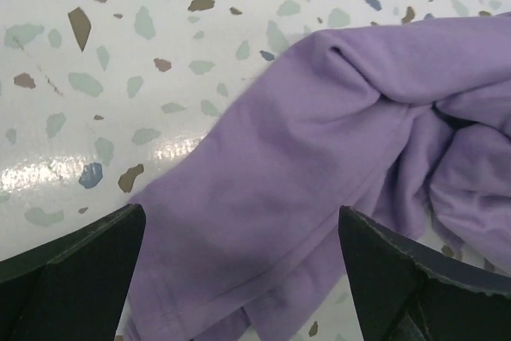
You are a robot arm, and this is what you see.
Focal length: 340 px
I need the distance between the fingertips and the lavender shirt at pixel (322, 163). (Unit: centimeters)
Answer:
approx. 7.4 cm
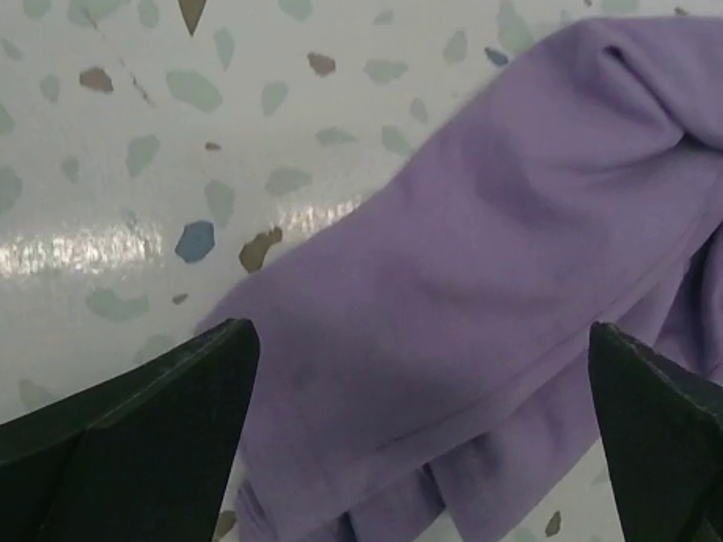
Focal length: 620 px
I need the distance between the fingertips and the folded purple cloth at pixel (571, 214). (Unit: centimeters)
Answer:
approx. 9.7 cm
